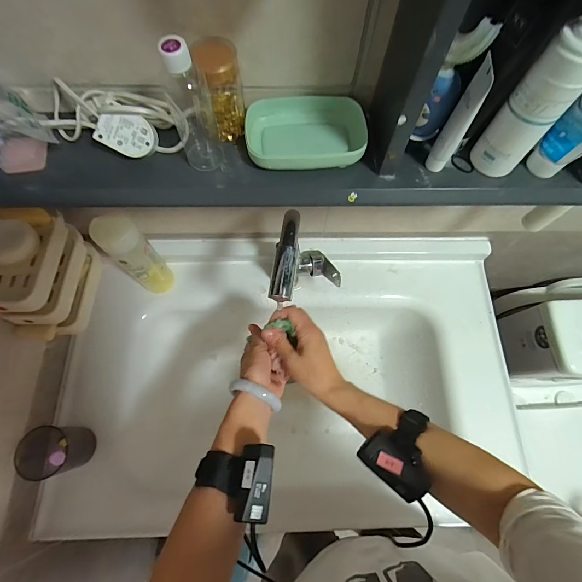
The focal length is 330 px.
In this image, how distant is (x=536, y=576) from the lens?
10.05 inches

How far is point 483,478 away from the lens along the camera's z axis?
31.8cm

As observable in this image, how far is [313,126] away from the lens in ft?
1.249

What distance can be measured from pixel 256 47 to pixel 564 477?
1247 millimetres

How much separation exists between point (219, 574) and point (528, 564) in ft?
0.850

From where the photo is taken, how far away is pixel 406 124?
0.298 meters

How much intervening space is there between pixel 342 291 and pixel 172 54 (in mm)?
506

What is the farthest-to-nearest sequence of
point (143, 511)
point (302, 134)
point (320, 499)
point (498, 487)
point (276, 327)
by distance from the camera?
1. point (320, 499)
2. point (143, 511)
3. point (276, 327)
4. point (302, 134)
5. point (498, 487)

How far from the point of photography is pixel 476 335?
64.7 cm

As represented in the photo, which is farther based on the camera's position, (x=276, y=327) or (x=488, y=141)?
(x=276, y=327)

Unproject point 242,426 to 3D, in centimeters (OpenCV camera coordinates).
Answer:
(-5.7, 15.9, 39.1)

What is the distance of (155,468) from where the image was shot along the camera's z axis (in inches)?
24.95

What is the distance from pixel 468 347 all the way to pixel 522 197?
0.363 meters

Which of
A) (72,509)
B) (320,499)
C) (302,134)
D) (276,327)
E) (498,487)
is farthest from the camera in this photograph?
(320,499)

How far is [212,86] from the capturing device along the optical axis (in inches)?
12.42

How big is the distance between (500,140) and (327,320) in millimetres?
490

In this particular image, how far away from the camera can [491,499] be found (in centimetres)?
31.1

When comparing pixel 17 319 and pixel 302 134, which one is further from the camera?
pixel 17 319

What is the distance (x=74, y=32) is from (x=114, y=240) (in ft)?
0.805

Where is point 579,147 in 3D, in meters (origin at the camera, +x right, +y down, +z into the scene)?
(0.274, -0.136, 0.318)

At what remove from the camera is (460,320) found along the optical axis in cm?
66.7

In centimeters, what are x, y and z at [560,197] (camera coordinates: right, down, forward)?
(29.2, -10.1, 36.2)

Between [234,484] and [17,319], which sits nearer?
[234,484]
